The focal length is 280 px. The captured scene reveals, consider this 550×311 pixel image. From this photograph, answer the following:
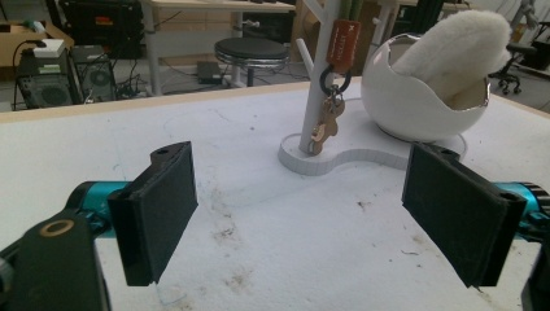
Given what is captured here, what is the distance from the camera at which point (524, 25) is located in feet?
11.78

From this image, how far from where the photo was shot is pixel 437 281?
18.7 centimetres

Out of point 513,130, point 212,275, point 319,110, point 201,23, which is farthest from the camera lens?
point 201,23

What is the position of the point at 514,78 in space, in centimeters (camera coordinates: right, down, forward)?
(277.1, -87.9, 320.8)

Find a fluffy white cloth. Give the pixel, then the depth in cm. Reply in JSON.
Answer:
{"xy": [454, 39], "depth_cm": 25.0}

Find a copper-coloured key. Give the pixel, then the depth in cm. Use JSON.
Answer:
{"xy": [327, 127], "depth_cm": 26.7}

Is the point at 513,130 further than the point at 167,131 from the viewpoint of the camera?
Yes

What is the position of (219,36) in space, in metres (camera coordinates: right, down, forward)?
(-0.352, -0.769, 1.827)

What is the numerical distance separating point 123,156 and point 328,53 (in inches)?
8.07

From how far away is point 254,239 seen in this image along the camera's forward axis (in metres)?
0.20

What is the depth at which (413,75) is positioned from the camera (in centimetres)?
27.2

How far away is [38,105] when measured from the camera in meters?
1.14

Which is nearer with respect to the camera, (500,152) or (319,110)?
(319,110)

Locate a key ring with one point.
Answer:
[336, 80]

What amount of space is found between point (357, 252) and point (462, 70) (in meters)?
0.23

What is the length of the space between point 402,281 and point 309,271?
62 millimetres

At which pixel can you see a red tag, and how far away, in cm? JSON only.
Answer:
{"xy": [341, 38], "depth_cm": 21.8}

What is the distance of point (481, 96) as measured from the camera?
308mm

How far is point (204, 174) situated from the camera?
0.25 meters

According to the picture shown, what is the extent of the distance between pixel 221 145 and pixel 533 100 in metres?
3.90

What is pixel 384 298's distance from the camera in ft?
0.56
